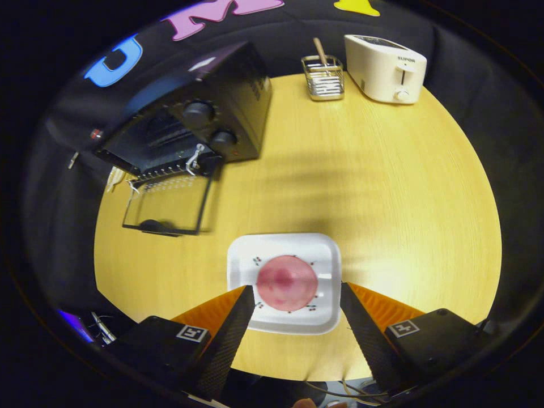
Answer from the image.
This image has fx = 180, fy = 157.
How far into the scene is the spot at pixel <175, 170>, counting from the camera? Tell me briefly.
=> Estimated at 31.0 centimeters.
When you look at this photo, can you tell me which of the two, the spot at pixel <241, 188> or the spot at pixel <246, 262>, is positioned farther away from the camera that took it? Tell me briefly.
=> Looks like the spot at pixel <241, 188>.
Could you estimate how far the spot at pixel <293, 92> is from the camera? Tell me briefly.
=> Maybe 38.8 centimeters.
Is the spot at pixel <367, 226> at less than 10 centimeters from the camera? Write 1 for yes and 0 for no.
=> 0
